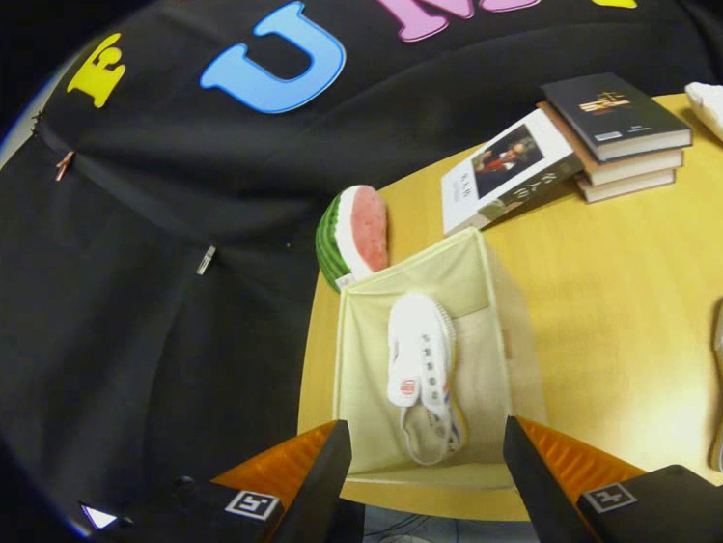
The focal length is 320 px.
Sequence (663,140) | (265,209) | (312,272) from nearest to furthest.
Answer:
(663,140) < (265,209) < (312,272)

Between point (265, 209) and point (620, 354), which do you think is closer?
point (620, 354)

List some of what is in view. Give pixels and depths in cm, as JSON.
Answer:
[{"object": "counter", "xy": [632, 328], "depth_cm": 27.2}, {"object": "box", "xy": [425, 377], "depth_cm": 35.1}]

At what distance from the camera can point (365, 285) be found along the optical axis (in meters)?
0.39

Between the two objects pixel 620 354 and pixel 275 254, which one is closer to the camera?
pixel 620 354

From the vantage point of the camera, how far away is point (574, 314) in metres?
0.34

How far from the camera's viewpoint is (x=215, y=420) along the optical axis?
83.9 cm

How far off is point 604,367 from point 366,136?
29.80 inches

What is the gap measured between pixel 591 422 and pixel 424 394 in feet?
0.69

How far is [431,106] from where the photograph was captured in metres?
0.65

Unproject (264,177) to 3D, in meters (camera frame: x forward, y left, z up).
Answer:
(0.867, 0.295, 0.316)

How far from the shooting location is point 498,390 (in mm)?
352

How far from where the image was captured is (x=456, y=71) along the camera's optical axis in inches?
22.01

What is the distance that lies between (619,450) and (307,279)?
3.723ft

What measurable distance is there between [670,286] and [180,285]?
1.25 meters

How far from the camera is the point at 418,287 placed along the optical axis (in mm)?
381

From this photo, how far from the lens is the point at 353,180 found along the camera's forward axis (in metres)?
0.86

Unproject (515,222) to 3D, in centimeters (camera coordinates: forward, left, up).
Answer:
(48.1, -25.3, 10.0)
